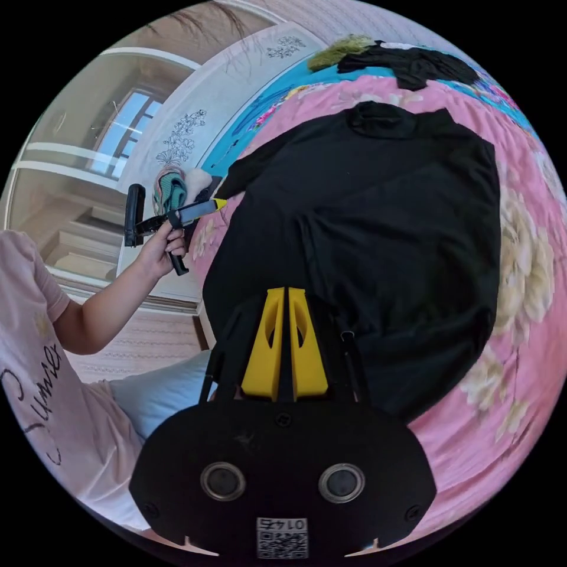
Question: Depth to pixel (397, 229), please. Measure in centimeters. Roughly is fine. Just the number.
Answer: 15

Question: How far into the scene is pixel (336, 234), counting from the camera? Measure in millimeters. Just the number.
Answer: 198

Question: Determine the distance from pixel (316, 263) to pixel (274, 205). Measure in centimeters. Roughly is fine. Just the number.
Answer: 14

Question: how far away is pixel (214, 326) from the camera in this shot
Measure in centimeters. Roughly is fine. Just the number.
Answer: 39

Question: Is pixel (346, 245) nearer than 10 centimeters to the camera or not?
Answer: no

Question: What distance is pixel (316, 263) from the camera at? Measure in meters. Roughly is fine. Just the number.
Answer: 0.21

